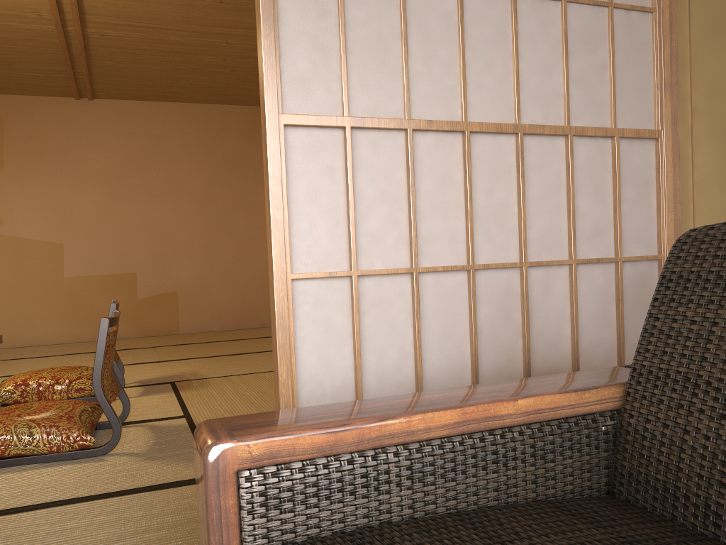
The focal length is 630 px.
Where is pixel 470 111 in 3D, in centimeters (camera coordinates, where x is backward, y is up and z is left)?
(-301, 83, -51)

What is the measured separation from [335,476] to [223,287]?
6.41 m

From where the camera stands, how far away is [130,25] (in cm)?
457

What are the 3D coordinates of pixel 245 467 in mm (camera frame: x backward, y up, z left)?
(-742, -215, 139)

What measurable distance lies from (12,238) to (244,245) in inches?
90.6

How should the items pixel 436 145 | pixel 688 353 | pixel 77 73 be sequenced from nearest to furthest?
pixel 688 353 → pixel 436 145 → pixel 77 73

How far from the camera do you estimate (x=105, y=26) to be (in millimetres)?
4578

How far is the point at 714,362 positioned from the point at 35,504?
6.53 ft

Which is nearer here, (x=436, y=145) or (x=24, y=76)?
(x=436, y=145)

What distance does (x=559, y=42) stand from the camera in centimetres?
318

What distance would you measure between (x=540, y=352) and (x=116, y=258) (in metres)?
4.99

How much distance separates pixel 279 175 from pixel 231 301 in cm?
603

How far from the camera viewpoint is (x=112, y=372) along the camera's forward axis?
8.92ft

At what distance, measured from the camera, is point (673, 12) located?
1491 millimetres

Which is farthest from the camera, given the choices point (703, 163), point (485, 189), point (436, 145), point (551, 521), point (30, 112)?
point (30, 112)

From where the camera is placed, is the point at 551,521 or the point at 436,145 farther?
the point at 436,145

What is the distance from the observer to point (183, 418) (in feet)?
9.97

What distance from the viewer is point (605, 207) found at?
123 inches

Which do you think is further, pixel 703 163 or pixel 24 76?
pixel 24 76

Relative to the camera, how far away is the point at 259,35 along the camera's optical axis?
1171 millimetres

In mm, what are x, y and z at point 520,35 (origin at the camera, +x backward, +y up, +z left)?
(-3123, 1241, -784)

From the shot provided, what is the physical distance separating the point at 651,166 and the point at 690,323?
2.88 meters

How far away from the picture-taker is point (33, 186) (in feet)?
20.7
